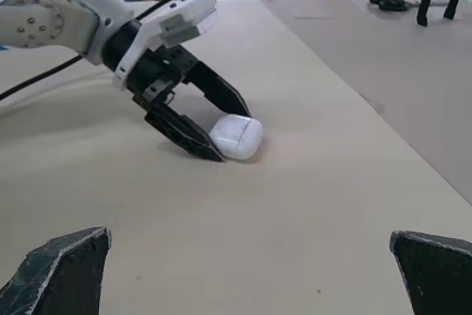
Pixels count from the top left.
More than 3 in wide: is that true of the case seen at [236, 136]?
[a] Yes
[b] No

b

